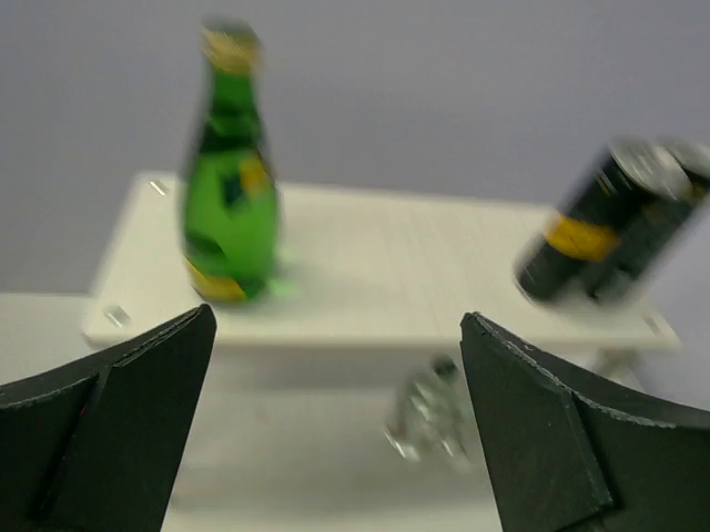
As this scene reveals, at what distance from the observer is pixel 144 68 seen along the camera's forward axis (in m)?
0.49

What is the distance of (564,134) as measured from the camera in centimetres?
61.6

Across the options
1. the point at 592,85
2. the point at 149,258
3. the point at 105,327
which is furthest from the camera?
the point at 592,85

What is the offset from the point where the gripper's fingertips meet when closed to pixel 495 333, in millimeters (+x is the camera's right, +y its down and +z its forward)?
(45, 0, -30)

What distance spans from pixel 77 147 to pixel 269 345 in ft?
1.41

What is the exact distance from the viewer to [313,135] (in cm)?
57.5

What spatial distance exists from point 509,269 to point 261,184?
26.5 cm

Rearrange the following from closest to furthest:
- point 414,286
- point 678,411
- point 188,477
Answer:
point 678,411
point 414,286
point 188,477

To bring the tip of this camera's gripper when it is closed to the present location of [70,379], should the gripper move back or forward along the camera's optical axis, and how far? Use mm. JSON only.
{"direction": "back", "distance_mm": 66}

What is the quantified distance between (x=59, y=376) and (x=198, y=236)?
196 mm

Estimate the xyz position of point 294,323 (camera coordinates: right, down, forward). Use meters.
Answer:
(-0.044, 0.041, 0.326)

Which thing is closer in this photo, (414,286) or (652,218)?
(652,218)

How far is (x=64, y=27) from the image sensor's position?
0.45m

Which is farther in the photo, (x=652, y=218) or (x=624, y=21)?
(x=624, y=21)

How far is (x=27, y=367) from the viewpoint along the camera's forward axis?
0.61 m

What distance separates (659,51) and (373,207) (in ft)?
1.42

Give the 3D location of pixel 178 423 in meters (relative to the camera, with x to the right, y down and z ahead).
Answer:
(-0.049, 0.043, 0.121)

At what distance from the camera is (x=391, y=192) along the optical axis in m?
0.65

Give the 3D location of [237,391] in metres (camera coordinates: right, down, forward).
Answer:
(-0.155, 0.165, 0.581)

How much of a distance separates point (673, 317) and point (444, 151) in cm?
55.6

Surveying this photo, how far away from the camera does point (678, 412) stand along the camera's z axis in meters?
0.07

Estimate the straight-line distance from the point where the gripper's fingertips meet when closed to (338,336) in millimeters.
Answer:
180

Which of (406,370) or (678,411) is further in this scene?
(406,370)

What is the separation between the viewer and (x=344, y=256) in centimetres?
39.0

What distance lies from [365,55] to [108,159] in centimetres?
35.6

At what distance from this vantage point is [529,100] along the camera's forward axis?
57.3 centimetres

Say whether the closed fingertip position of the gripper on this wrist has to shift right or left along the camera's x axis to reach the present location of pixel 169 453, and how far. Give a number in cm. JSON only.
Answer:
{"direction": "left", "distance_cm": 4.3}
